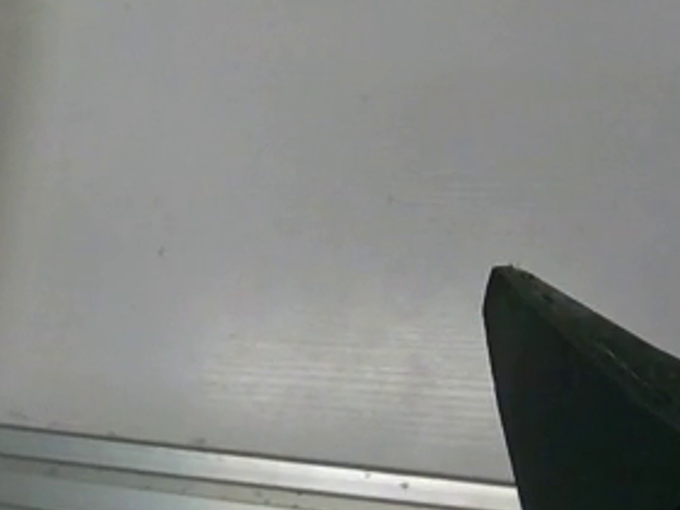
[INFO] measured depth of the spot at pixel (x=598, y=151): 470 millimetres
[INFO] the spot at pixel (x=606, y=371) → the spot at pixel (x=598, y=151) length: 383 millimetres
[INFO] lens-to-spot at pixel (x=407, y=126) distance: 515 millimetres
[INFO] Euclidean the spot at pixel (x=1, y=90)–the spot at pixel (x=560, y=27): 390 millimetres
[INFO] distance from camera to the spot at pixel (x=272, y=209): 539 millimetres
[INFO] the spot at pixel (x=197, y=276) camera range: 550 millimetres
